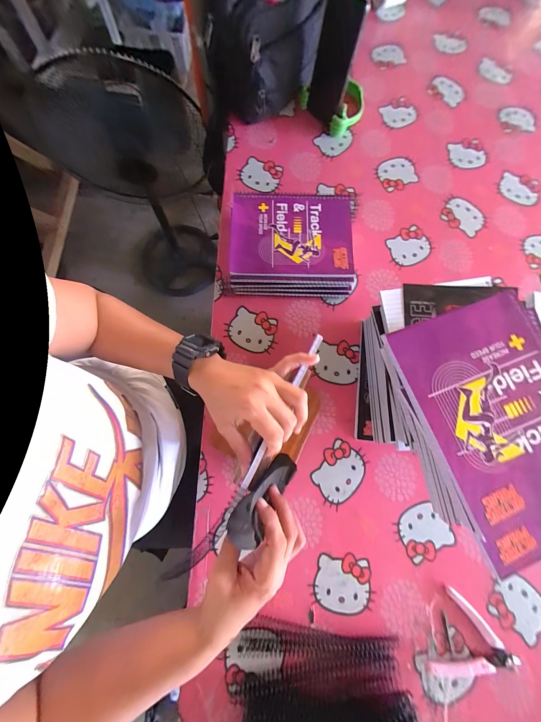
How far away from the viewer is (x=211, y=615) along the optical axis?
23.1 centimetres

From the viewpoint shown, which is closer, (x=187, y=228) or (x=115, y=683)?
(x=115, y=683)

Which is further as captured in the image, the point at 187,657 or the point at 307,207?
the point at 307,207

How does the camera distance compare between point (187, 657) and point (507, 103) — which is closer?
point (187, 657)

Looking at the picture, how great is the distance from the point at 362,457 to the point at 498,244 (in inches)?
18.73

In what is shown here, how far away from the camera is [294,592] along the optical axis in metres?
0.355

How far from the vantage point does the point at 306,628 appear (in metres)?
0.346

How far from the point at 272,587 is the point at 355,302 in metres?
0.407

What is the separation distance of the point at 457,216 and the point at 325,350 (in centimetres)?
37.6

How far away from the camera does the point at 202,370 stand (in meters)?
0.274

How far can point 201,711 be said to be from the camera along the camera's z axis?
0.329 metres

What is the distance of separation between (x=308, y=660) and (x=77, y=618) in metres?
0.311

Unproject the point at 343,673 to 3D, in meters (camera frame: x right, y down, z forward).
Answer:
(0.096, 0.408, 0.332)

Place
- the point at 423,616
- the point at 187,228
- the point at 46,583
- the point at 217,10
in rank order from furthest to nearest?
the point at 187,228, the point at 217,10, the point at 423,616, the point at 46,583

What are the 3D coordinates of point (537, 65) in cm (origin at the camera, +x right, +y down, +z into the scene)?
(60.9, -67.2, 57.8)

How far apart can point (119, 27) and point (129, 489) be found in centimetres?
226.4

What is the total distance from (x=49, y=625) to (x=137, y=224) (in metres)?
1.589

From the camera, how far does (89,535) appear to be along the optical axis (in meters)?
0.211

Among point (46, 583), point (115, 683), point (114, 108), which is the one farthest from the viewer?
point (114, 108)

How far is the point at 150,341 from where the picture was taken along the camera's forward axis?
308mm

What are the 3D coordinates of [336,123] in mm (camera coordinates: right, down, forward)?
(132, -472, 504)

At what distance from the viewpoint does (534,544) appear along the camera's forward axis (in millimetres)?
242

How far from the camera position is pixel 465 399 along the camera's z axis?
9.68 inches
